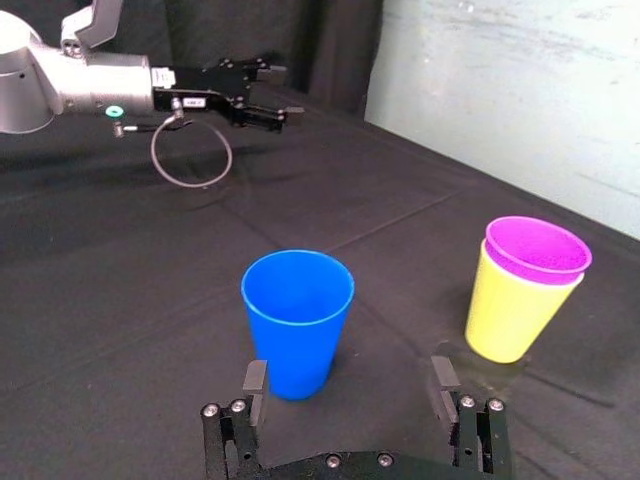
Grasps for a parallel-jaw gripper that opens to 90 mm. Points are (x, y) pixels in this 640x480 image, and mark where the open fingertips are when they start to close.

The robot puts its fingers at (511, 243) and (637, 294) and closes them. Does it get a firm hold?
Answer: No

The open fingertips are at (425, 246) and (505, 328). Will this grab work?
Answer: No

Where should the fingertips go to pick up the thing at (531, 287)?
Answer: [[462, 252], [588, 303]]

